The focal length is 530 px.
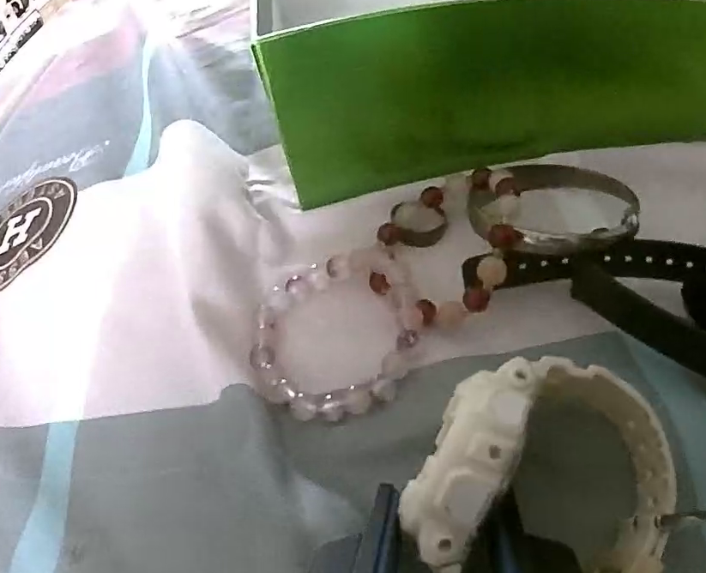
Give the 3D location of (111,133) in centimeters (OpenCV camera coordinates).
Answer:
(-14.9, -9.6, 29.1)

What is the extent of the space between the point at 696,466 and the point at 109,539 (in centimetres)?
17.5

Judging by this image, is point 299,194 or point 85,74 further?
point 85,74

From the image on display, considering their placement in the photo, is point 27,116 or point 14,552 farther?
point 27,116

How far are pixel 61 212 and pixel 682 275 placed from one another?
283 mm

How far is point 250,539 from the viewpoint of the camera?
5.07 inches

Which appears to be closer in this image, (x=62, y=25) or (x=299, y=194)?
(x=299, y=194)

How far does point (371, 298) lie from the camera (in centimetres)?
17.1

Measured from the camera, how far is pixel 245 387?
6.04 inches

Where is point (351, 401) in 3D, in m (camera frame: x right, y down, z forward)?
(-0.001, 0.032, 0.148)

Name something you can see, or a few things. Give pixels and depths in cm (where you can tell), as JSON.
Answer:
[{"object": "worktop", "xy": [14, 422], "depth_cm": 17.1}, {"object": "white watch", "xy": [528, 473]}]

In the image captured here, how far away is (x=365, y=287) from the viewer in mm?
174

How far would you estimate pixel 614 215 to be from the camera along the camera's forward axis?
17.8 centimetres

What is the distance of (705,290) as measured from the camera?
12.9 centimetres

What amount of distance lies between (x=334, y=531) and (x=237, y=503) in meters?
0.03

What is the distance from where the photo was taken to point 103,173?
0.26 m

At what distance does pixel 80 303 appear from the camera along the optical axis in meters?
0.20

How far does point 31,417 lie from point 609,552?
0.20 m
